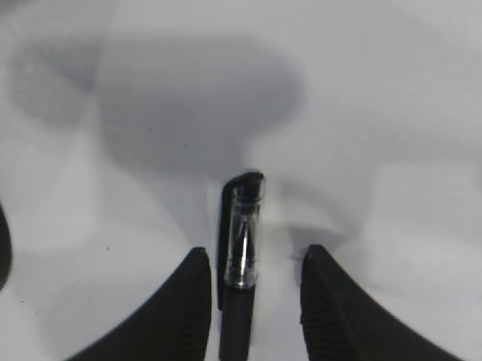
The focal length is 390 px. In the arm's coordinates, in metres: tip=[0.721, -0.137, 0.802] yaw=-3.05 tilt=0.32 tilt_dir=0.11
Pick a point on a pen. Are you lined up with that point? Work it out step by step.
Pen: pixel (237, 271)
Where the gripper would land: (252, 257)
Gap right in the picture ≈ -0.003 m
Gap up in the picture ≈ -0.004 m
Picture right, in the arm's axes = (cos(yaw), sin(yaw)) = (cos(-3.05), sin(-3.05)) = (-0.996, -0.091)
Picture up, in the arm's axes = (-sin(yaw), cos(yaw)) = (0.091, -0.996)
Move = gap right × picture right + gap up × picture up = -0.003 × (-0.996, -0.091) + (-0.004) × (0.091, -0.996) = (0.003, 0.004) m
New position = tip + move = (0.721, -0.137) + (0.003, 0.004) = (0.724, -0.133) m
Distance to move = √(0.003² + 0.004²) = 0.005 m
Lined up (within 0.02 m)? 0.005 < 0.02, so yes
